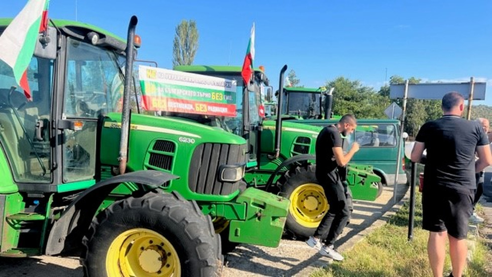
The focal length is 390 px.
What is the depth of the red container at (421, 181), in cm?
515.6
